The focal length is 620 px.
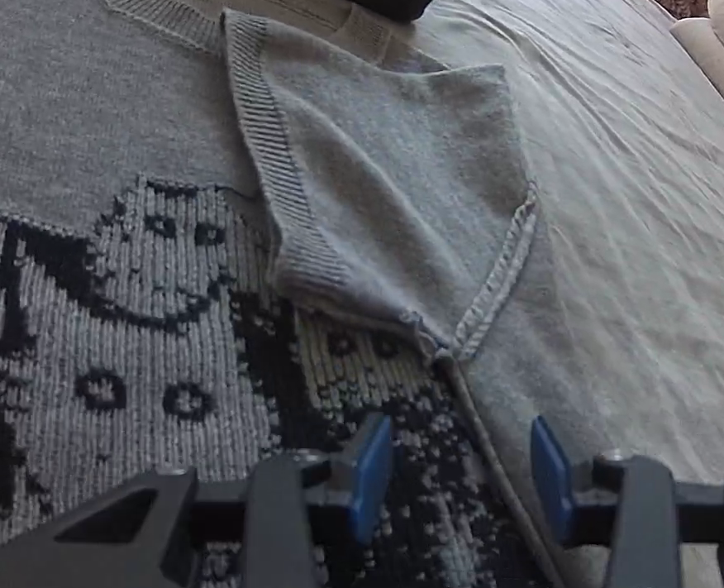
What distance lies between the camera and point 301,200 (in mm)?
209

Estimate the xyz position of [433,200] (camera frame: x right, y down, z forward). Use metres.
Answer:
(0.030, -0.040, 0.263)

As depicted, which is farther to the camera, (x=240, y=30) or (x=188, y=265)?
(x=240, y=30)

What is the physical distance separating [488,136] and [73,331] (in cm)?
22.3

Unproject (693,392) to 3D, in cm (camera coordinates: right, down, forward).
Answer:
(17.3, 5.4, 29.0)

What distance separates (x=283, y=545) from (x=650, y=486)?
0.056 m

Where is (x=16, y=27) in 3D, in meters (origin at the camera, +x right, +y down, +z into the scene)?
(-0.133, -0.096, 0.188)

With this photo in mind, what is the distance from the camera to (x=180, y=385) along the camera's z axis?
152 mm

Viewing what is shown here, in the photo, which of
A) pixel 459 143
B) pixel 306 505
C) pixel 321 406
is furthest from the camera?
pixel 459 143

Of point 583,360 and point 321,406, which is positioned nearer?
point 321,406

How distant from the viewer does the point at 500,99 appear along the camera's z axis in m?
0.309

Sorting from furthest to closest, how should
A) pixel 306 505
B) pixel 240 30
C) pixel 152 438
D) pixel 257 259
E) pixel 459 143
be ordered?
1. pixel 459 143
2. pixel 240 30
3. pixel 257 259
4. pixel 152 438
5. pixel 306 505

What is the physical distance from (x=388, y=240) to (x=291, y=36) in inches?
4.37

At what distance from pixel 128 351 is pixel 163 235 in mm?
42

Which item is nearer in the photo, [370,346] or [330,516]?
[330,516]

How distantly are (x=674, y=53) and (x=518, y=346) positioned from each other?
1107mm

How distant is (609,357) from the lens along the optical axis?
0.267 metres

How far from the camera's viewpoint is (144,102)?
20.4 cm

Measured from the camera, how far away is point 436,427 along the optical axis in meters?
0.187

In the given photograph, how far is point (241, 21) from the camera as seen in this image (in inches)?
9.34

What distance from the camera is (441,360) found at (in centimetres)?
20.0

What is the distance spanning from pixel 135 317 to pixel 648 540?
0.132 metres

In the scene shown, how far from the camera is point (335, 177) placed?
0.228 m
